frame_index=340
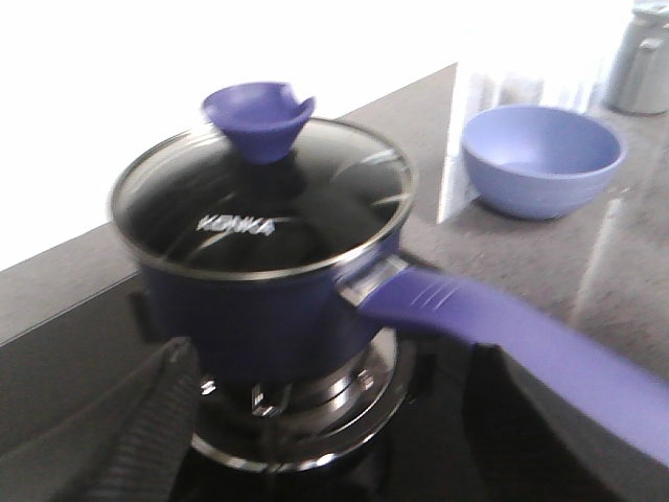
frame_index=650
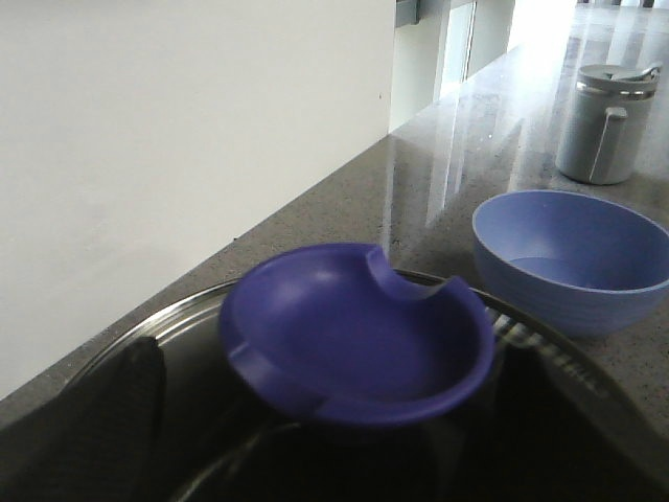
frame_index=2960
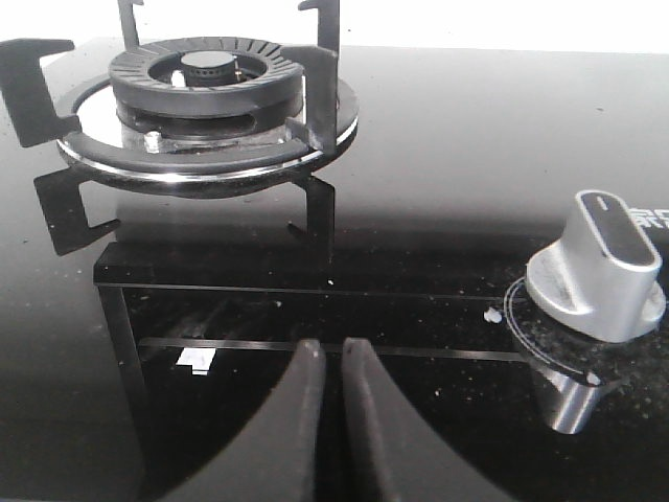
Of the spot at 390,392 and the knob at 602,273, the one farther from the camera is the knob at 602,273.
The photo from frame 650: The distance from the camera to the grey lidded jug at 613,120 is 563 millimeters.
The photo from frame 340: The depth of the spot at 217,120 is 257 millimeters.
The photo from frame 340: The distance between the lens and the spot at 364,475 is 306 millimeters.
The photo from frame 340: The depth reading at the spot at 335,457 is 312 millimeters.
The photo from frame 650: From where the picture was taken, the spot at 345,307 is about 135 millimeters away.
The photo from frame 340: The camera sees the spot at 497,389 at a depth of 96 millimeters.
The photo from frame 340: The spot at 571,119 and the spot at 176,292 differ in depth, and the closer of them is the spot at 176,292.
